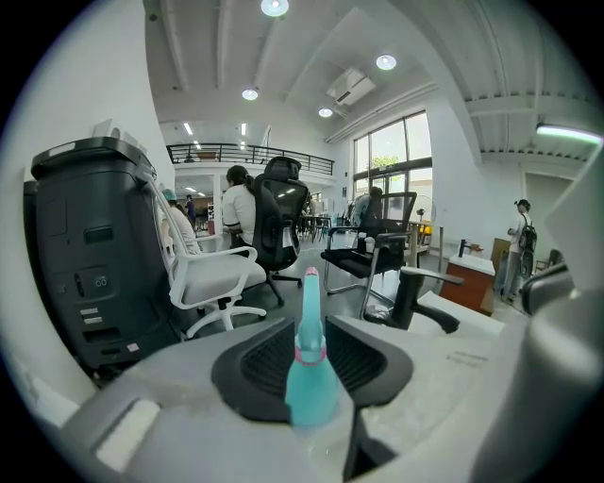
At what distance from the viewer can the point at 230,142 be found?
13.567 feet

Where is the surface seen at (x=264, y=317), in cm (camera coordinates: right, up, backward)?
(-27.9, -51.4, -90.7)

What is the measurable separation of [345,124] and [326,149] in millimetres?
1256

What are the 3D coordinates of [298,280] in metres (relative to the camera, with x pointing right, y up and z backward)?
(-0.061, -0.369, -1.391)

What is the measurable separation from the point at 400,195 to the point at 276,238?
39.28 inches

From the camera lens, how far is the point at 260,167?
4.251 m

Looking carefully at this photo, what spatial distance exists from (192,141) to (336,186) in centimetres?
564.8

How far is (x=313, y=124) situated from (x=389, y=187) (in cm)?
366.3

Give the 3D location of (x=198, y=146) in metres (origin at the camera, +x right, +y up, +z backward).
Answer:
(-3.705, 3.399, -3.712)

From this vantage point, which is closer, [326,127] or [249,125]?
[249,125]

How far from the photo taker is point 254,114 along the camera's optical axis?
3.774 m

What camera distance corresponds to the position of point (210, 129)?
142.72 inches

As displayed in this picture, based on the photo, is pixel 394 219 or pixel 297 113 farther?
pixel 297 113

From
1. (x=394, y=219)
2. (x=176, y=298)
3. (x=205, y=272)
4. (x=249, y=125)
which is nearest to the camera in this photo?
(x=176, y=298)

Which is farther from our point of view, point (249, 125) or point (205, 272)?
point (249, 125)

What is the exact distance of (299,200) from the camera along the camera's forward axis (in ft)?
3.577

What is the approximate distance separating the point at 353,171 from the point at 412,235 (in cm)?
468.0

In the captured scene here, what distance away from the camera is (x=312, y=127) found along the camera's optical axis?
4.567 meters

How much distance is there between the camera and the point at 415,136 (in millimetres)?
2803

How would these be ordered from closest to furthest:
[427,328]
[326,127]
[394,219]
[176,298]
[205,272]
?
[427,328], [176,298], [205,272], [394,219], [326,127]

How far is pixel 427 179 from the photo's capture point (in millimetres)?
2889

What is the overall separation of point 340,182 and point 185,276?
5.563 meters

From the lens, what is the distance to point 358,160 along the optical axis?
4.650 metres
